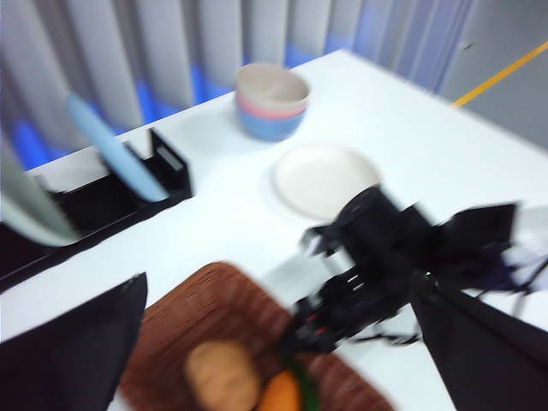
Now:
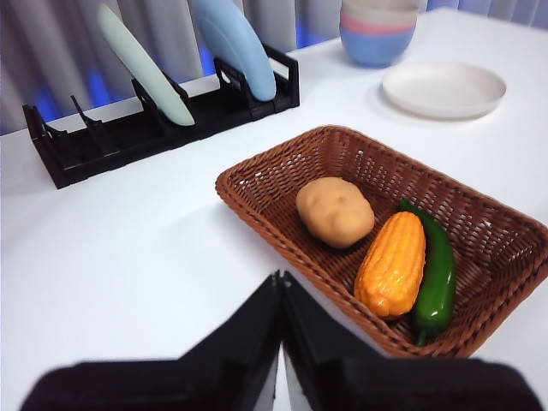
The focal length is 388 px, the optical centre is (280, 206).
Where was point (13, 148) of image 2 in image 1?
out of view
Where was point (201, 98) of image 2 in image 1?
[88, 191]
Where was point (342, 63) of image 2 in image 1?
[240, 131]
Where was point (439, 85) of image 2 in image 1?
[327, 167]
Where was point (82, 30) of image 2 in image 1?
out of view
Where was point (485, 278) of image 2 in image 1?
out of view
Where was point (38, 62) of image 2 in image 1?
out of view
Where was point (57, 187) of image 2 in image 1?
out of view
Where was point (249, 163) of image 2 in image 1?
hidden
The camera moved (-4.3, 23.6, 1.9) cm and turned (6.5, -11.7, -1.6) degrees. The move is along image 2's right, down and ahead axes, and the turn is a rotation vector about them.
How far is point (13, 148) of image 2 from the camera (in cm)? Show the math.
Match in image 1: out of view, so can't triangulate
Depth by eye ~ 62.3 cm
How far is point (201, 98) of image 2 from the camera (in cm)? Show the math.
Match in image 1: (88, 191)
Lens distortion: small
Corrected for the turn = (88, 191) rotated by (-6.5, 11.7, 1.6) degrees = (178, 231)
Disparity in y = 231 - 98 = 133 px
Pixels from centre = 231 - 206 = 25 px
Depth = (focal length * move down - pixels from centre * move ahead) / disparity = (388 * 23.6 - 25 * 1.9) / 133 = (9156.8 - 47.5) / 133 = 9109.3 / 133 = 68.5 cm
